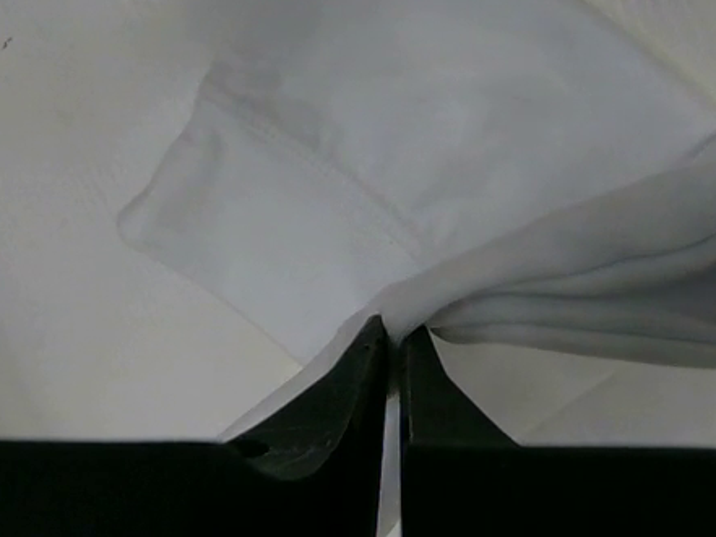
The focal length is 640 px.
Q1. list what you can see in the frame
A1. A white piece of fabric, a pale surface under it and two black gripper fingers.

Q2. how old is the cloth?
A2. Can't tell from the photo.

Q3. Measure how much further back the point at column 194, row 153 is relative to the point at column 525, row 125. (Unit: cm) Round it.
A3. About 4 centimeters further away.

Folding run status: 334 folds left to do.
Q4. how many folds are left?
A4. 334 folds.

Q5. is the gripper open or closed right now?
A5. The jaws are nearly closed, pinching a fold of the fabric.

